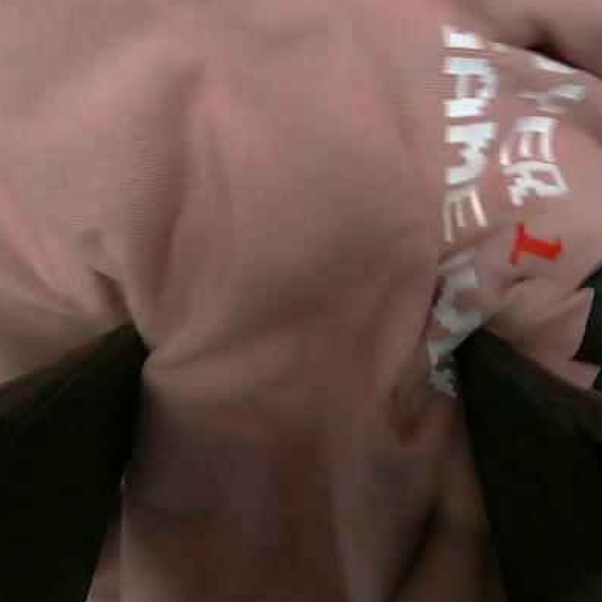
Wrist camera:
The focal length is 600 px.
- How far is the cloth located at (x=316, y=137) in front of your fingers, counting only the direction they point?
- 0.3 inches
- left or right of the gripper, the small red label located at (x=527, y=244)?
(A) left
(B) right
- B
